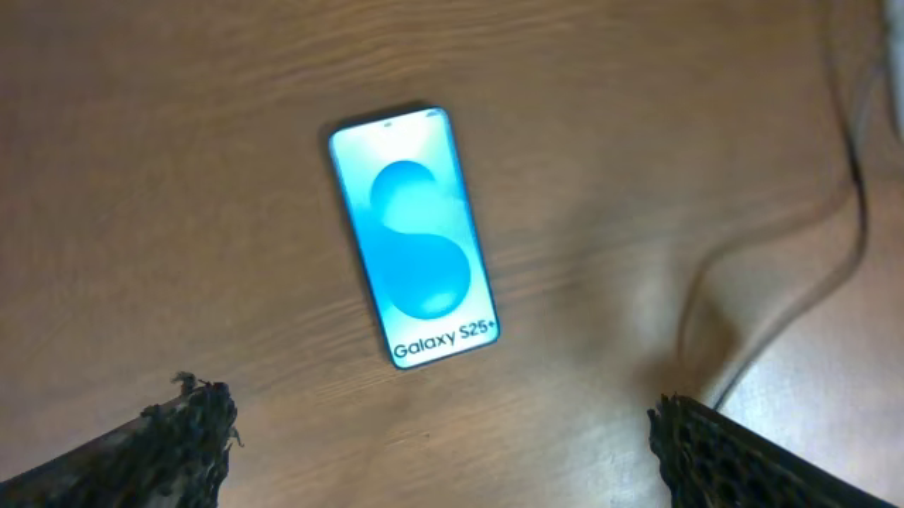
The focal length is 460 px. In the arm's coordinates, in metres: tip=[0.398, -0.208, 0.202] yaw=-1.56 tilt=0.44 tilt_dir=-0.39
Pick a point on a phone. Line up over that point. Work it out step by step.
Phone: pixel (393, 155)
Where the gripper would land: (392, 289)
Error right in the picture ≈ -0.001 m
Error up in the picture ≈ 0.084 m
Picture right, in the arm's axes = (cos(yaw), sin(yaw)) = (cos(-1.56), sin(-1.56)) = (0.011, -1.000)
Picture up, in the arm's axes = (-sin(yaw), cos(yaw)) = (1.000, 0.011)
Move = error right × picture right + error up × picture up = -0.001 × (0.011, -1.000) + 0.084 × (1.000, 0.011) = (0.084, 0.002) m
Goal = tip + move = (0.398, -0.208) + (0.084, 0.002) = (0.482, -0.206) m
Distance to move = √(0.084² + 0.002²) = 0.084 m
Already lined up (within 0.02 m)? 0.084 ≥ 0.02, so no
